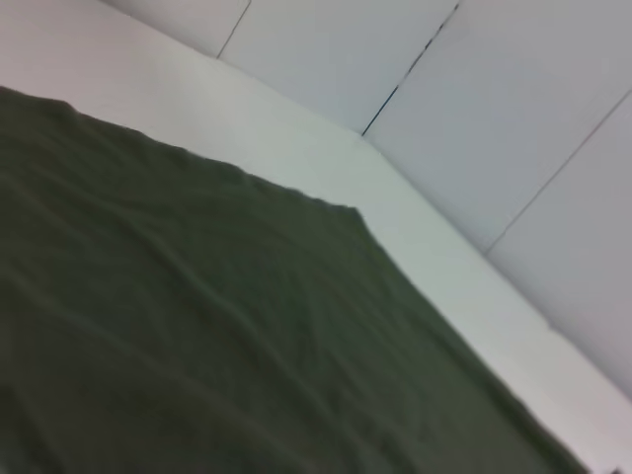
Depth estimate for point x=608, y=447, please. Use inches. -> Its depth is about 25.2 inches.
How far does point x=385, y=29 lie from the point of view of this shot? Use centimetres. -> 116.4 centimetres or so.
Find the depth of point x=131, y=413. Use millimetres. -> Around 285 millimetres.
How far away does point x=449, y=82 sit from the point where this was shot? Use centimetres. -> Estimated at 119.3 centimetres.
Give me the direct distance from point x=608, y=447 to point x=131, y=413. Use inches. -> Best guess: 21.7 inches.
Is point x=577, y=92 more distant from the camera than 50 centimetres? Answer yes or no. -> yes
